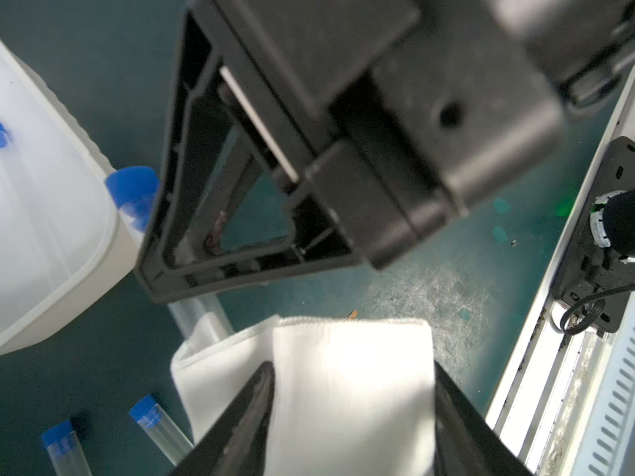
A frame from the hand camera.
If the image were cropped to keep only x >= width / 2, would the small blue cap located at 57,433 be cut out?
Yes.
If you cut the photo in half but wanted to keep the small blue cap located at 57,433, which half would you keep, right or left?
Left.
